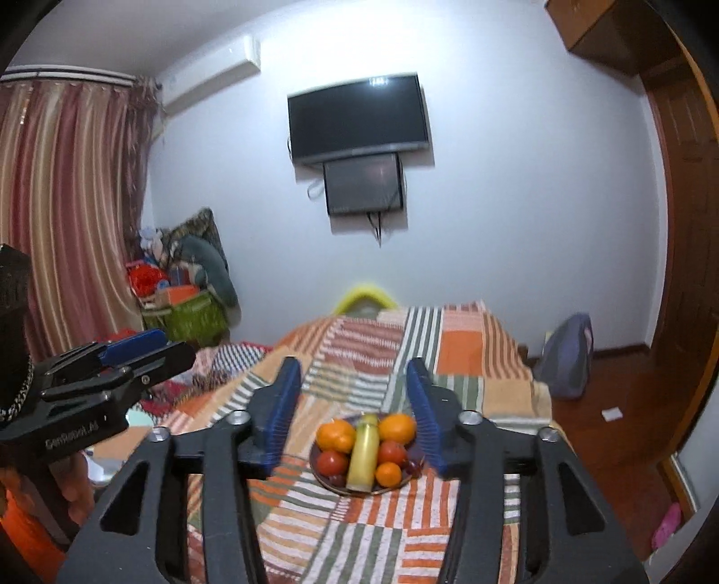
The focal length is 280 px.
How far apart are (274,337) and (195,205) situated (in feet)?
3.57

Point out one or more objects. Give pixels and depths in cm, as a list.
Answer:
- striped patchwork cover [422,342]: 71.7 cm
- dark round plate [317,473]: 37.4 cm
- grey backpack [566,360]: 109.2 cm

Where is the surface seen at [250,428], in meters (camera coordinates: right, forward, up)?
(-0.029, 0.071, -0.038)

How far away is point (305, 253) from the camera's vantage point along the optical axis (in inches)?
61.64

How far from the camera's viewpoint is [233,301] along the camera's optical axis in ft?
5.55

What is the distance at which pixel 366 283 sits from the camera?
5.036ft

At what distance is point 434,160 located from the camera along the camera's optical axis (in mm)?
1250

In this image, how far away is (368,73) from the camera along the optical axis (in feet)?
3.82

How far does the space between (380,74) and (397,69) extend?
0.311 ft

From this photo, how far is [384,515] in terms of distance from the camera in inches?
11.28

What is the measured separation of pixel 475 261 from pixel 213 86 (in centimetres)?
203.7

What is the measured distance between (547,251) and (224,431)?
64.19 inches

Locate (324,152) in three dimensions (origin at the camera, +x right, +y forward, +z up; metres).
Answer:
(-0.142, 1.298, 0.755)

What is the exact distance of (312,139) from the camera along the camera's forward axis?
1.29 m

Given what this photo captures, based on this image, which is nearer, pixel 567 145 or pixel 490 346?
pixel 490 346

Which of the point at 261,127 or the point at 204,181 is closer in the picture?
the point at 261,127

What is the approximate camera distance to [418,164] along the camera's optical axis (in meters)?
1.28

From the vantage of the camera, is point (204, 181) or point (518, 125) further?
point (204, 181)
